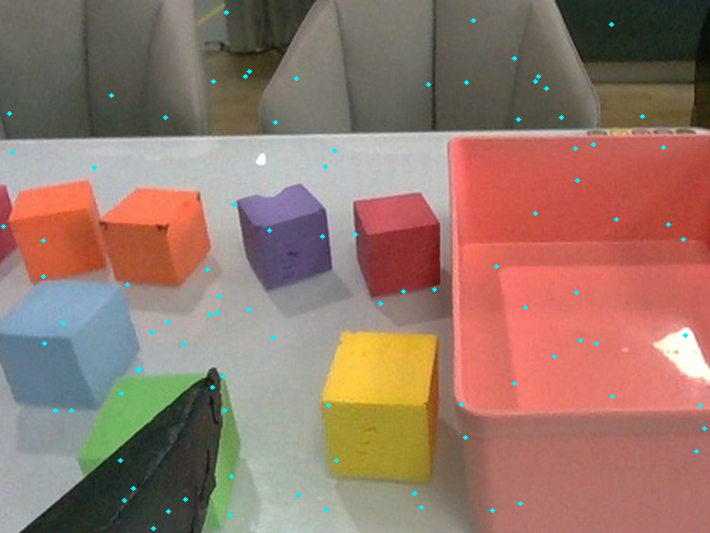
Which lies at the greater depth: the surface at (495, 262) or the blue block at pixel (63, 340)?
surface at (495, 262)
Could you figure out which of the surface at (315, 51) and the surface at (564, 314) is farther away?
surface at (315, 51)
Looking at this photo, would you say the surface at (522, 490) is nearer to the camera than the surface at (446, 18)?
Yes.
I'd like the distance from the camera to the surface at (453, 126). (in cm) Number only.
105.0
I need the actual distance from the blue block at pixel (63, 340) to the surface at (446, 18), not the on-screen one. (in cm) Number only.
76.4
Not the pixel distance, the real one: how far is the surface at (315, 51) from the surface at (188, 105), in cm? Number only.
20.0
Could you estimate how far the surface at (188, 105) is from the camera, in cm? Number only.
101.7
